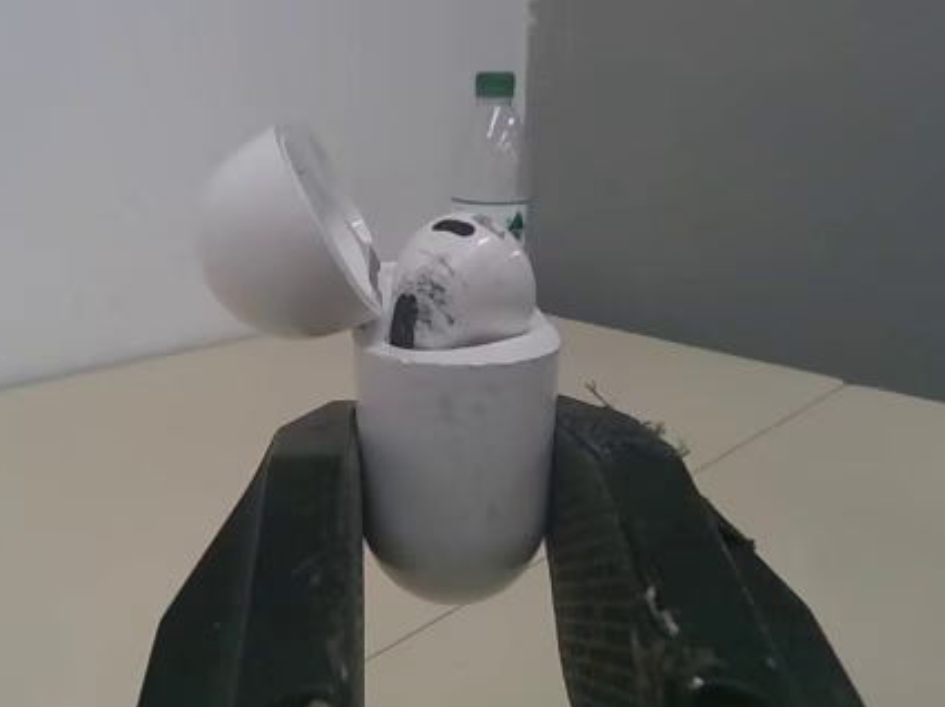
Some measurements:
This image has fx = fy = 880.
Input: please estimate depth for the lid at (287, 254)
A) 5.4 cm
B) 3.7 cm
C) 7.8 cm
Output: C)
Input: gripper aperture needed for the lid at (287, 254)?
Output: 1.6 cm
